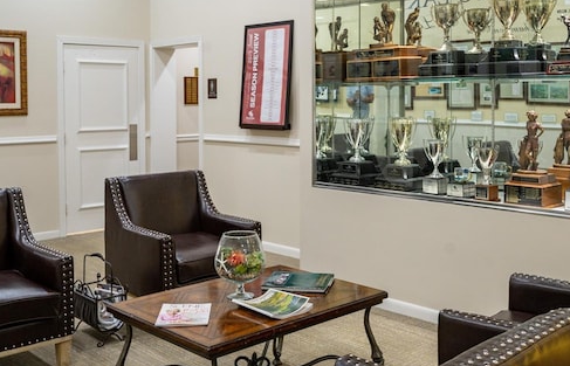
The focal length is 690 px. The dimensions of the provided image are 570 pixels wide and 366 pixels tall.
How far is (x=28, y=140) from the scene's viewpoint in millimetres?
6656

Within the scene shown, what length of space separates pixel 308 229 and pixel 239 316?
2.16 meters

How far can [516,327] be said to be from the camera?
169 centimetres

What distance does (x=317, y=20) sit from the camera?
482 cm

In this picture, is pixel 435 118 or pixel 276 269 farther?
pixel 435 118

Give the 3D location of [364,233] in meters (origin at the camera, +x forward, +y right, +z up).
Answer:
(4.62, 0.53, -0.33)

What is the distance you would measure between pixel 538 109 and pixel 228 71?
3.36 metres

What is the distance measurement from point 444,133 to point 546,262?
1057 mm

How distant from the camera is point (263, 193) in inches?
253

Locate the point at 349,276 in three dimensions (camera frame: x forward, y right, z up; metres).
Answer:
(4.74, 0.44, -0.64)

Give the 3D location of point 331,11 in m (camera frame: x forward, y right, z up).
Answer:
(4.78, 0.32, 1.18)

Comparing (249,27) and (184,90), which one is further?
(184,90)

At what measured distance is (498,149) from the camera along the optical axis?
417 cm

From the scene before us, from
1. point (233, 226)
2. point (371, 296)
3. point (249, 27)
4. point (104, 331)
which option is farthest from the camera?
point (249, 27)

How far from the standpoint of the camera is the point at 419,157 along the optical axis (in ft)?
14.7

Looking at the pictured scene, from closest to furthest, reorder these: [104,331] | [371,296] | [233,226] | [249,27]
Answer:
[371,296]
[104,331]
[233,226]
[249,27]

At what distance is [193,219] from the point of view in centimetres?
487

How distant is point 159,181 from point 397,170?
5.28ft

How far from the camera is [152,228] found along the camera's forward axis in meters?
4.63

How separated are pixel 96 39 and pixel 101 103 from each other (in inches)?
25.9

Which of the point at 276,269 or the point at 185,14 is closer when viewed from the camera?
the point at 276,269

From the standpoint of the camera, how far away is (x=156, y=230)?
4.66m

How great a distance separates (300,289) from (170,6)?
488cm
